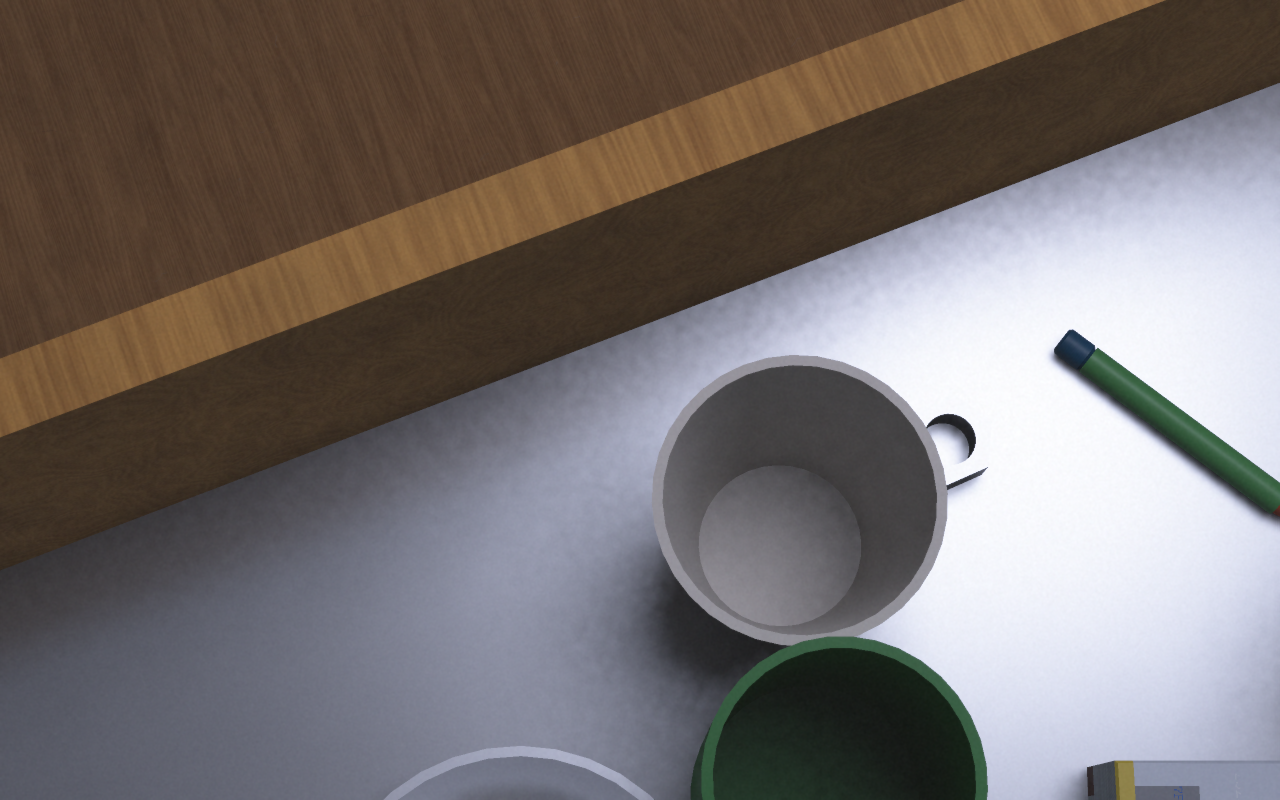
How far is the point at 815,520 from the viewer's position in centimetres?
62.3

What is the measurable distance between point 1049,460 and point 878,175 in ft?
0.378

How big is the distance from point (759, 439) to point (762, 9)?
41.84 inches

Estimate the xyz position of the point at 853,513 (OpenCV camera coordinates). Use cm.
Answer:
(6.8, 3.6, 62.3)

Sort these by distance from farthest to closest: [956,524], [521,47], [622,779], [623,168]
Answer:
[521,47] → [956,524] → [622,779] → [623,168]

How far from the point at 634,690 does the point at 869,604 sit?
90 millimetres

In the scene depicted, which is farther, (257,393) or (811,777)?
(811,777)

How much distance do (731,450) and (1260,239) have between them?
0.195 m

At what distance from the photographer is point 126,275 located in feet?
5.110

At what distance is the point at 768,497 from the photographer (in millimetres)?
625

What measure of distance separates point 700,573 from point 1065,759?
12.7 cm

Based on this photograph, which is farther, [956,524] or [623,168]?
[956,524]

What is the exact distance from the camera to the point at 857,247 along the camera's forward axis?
2.127ft

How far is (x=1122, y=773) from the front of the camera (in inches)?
22.48

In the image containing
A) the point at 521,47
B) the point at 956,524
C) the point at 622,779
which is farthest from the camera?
the point at 521,47

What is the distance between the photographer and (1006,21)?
532 millimetres

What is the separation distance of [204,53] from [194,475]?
41.88 inches

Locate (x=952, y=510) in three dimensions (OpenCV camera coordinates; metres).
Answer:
(0.100, 0.035, 0.628)

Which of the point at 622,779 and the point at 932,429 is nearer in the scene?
the point at 622,779

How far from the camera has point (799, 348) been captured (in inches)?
25.21

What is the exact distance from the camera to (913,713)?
560 millimetres

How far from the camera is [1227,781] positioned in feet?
1.871

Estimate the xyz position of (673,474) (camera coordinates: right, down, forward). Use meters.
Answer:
(0.009, 0.021, 0.559)
